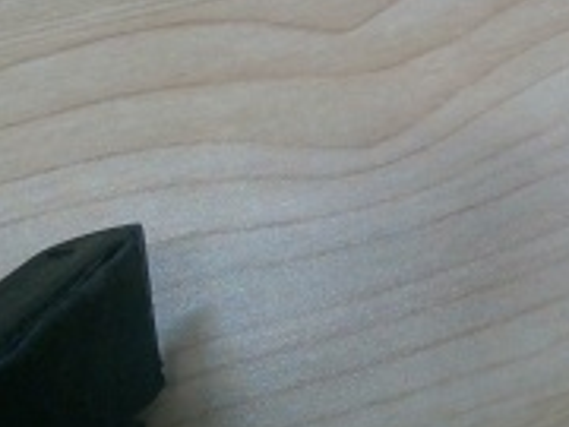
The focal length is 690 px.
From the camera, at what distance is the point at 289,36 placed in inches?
5.14

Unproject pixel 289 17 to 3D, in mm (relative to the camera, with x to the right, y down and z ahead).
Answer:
(1, -37, 133)

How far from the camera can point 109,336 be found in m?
0.08

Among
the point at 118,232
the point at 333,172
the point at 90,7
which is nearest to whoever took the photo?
the point at 118,232

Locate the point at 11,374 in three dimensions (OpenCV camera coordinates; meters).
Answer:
(-0.024, 0.015, 0.066)

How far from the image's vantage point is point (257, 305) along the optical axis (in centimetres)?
10.9

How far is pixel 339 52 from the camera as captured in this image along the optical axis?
0.13 metres

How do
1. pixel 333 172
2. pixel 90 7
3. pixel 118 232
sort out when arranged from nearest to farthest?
pixel 118 232
pixel 333 172
pixel 90 7

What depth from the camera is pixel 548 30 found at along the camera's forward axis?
0.12 meters

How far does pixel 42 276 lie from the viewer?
8.0 cm

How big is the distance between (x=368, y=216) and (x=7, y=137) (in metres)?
0.07

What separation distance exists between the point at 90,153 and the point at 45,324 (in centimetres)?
5.9

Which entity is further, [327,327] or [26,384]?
[327,327]

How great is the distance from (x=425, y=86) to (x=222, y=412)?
64 millimetres

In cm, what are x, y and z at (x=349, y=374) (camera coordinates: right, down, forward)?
(1.0, 2.4, 10.3)

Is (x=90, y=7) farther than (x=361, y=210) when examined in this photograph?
Yes

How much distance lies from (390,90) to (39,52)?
0.07 meters

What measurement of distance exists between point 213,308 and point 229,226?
0.01m

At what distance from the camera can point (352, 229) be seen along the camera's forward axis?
0.11 meters

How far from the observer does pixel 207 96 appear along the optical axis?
0.13 meters

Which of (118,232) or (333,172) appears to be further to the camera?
(333,172)

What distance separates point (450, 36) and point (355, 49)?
0.058 feet

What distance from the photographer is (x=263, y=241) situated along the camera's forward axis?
11.3cm
